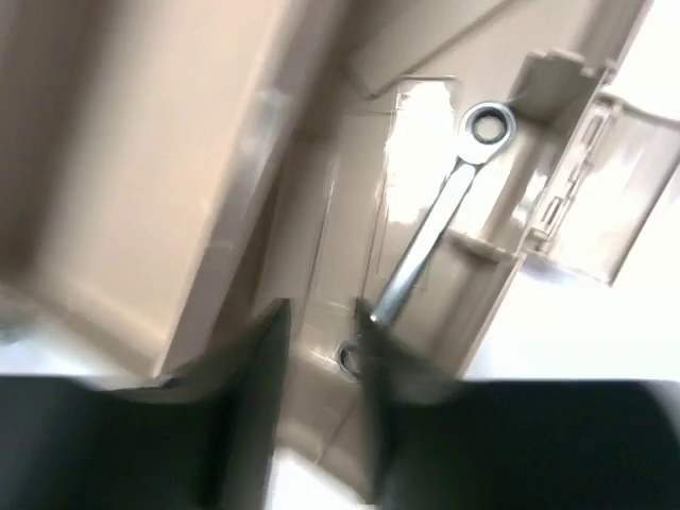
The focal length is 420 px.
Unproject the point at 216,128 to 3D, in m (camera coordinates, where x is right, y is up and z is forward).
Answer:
(-0.067, 0.072, 0.225)

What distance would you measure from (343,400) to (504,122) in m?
0.239

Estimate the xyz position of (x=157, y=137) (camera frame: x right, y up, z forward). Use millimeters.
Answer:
(-103, 70, 234)

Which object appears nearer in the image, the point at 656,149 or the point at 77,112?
the point at 656,149

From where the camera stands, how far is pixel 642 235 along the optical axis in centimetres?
20.9

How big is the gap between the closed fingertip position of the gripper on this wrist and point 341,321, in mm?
201

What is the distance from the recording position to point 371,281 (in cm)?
33.9

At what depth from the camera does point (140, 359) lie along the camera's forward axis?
0.725 feet

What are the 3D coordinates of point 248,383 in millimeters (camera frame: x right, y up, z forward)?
(-18, -24, 83)

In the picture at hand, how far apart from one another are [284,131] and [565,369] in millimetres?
266

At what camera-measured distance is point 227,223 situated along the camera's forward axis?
8.13 inches

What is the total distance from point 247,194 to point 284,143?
1.39 inches

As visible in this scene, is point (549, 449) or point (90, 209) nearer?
point (549, 449)

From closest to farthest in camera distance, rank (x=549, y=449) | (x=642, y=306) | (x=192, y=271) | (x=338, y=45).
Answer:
(x=549, y=449), (x=192, y=271), (x=642, y=306), (x=338, y=45)

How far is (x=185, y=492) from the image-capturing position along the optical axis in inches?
2.33

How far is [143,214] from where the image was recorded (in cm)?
24.0

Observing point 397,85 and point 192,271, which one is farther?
point 397,85

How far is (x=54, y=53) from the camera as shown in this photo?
0.221 metres

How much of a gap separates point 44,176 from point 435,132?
0.872 feet

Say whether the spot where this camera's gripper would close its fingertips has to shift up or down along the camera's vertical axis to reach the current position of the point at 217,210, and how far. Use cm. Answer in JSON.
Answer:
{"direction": "up", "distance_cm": 4.0}

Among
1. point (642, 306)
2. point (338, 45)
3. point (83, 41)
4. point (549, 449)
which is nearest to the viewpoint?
point (549, 449)

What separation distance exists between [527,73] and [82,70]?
0.259 metres

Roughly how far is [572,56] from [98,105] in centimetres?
26.2

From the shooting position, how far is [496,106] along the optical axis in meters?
0.302

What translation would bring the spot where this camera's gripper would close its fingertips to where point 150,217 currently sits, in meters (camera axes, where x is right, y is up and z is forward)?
(-0.103, 0.042, 0.089)

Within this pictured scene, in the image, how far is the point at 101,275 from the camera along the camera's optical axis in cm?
24.8

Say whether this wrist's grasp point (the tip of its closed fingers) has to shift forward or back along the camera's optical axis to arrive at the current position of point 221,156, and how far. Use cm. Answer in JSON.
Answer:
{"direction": "forward", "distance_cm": 7.4}
